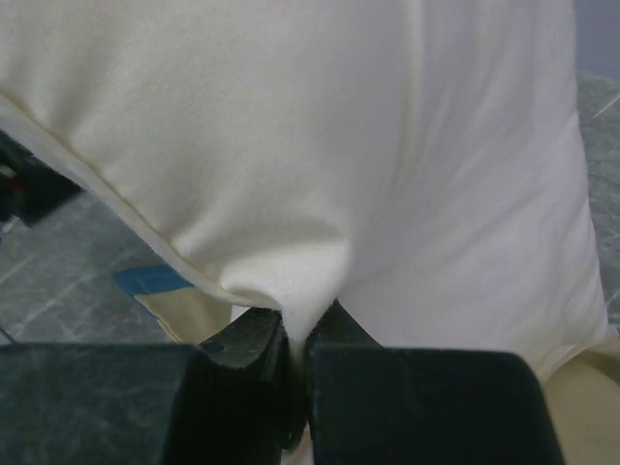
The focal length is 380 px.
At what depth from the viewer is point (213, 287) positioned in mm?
108

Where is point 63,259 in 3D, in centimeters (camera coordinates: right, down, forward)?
(-35.3, 4.0, 52.3)

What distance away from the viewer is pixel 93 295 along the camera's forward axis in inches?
19.66

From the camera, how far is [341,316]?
96 mm

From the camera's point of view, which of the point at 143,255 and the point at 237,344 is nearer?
the point at 237,344

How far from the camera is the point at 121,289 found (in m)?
0.50

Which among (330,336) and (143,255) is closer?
(330,336)

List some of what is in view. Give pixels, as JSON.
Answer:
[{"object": "cream-white pillow", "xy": [387, 145]}]

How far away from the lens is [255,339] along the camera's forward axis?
0.263ft

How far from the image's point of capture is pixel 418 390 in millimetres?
31

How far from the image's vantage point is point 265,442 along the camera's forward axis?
69 mm

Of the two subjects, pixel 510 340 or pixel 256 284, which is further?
pixel 510 340

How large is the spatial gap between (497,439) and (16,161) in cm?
36.3

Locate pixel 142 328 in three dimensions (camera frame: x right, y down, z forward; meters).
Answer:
(-0.220, 0.124, 0.475)

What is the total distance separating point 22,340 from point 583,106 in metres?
0.79

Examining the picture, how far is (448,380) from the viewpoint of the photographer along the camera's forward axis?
0.03 m

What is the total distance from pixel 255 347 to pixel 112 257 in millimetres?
513
